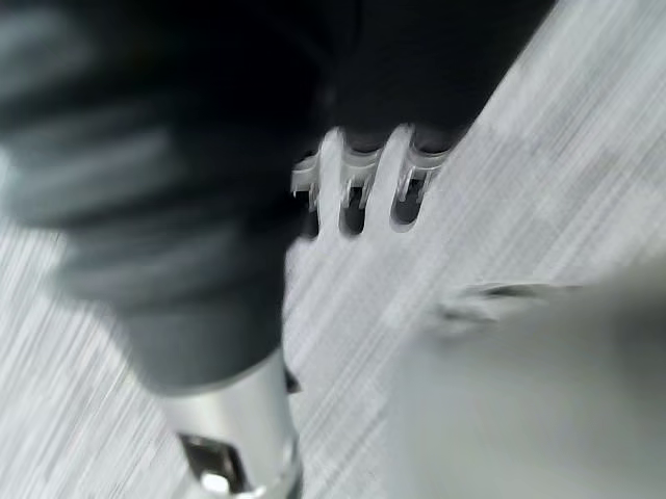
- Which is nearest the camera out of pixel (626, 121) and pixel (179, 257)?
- Pixel (179, 257) is nearer.
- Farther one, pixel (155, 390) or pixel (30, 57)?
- Pixel (155, 390) is farther.
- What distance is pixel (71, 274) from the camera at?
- 52 mm from the camera.
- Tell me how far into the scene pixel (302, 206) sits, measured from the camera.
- It's 70 mm away.
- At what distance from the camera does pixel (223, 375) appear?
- Its depth is about 60 mm.
